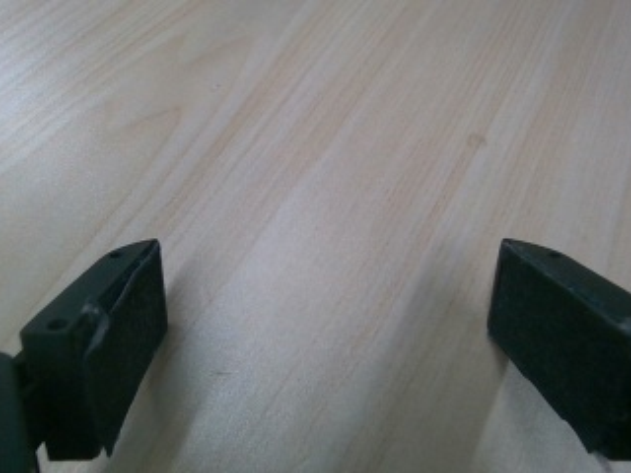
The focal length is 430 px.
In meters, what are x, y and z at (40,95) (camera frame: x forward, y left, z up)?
(0.136, 0.092, 0.047)

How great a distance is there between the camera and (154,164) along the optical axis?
0.412 ft

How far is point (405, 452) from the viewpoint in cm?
9.4

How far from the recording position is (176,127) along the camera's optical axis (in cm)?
13.3

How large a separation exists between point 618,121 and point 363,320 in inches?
4.26

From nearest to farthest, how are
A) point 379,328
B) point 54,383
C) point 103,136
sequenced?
point 54,383 → point 379,328 → point 103,136

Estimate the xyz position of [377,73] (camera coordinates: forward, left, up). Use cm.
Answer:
(14.9, -2.1, 5.6)

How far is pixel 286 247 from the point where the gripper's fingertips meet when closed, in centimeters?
1.1

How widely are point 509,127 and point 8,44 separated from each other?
6.97 inches

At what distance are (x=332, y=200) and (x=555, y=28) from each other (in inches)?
4.58

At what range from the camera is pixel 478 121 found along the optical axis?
0.459 feet

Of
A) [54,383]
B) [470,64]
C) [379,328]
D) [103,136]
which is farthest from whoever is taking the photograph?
[470,64]

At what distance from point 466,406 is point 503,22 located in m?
0.142

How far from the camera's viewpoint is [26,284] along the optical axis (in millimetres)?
105

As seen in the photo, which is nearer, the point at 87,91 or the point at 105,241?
the point at 105,241

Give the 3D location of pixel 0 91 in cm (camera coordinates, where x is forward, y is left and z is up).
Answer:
(13.7, 10.6, 4.9)

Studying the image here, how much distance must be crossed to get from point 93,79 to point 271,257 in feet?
0.300

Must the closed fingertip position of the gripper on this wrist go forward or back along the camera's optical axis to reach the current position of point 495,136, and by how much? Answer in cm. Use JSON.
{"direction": "forward", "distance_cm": 2.3}

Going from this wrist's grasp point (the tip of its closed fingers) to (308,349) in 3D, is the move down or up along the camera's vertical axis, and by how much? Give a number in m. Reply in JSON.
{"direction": "down", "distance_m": 0.020}

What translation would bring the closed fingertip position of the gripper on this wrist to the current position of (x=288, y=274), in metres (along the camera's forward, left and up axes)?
(-0.002, 0.009, -0.002)

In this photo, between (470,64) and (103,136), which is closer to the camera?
(103,136)

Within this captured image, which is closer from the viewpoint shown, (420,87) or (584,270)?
(584,270)

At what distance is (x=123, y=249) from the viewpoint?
8.4 cm

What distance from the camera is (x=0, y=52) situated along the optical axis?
14.6 cm

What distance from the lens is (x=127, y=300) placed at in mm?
74

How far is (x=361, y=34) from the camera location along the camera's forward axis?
0.520 ft

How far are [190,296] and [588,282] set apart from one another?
0.084m
